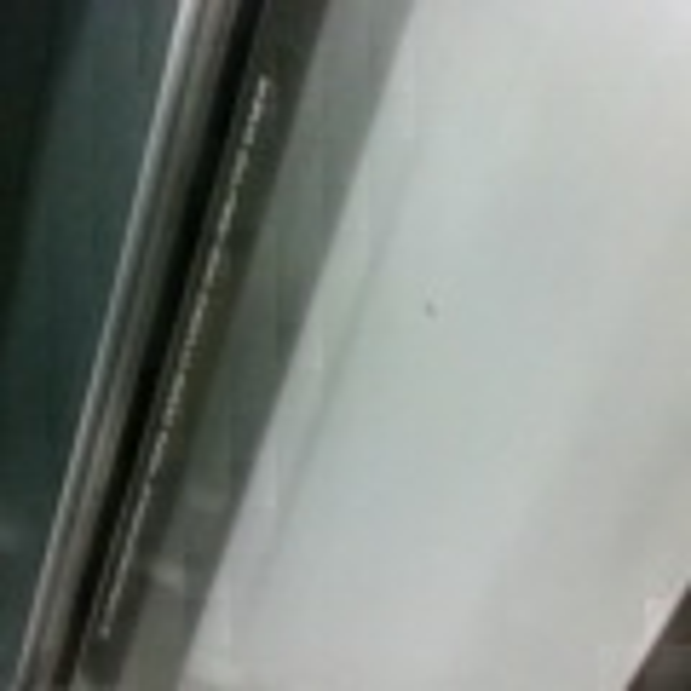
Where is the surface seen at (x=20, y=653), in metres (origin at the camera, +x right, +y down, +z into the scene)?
(-0.102, 0.081, 0.258)

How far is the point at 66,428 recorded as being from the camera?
0.770 feet

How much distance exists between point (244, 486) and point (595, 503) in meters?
0.096

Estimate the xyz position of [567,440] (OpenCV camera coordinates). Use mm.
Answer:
(40, 14, 179)

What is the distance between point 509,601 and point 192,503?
0.097 m

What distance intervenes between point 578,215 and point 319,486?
0.092m

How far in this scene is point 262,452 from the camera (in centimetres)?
22.7

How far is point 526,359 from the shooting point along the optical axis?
181mm

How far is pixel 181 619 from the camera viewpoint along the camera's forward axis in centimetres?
25.2

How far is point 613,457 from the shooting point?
0.174 metres

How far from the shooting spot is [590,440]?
0.577 ft

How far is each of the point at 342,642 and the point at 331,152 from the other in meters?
0.120

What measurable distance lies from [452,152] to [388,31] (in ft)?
0.097

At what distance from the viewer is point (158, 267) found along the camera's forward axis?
209 millimetres

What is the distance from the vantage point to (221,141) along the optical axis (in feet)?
0.664

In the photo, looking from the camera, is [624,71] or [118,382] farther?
[118,382]

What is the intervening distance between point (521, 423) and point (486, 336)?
2.0 cm

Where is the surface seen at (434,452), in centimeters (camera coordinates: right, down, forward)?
(1.4, 1.8, 19.7)

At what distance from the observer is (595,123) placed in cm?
16.6
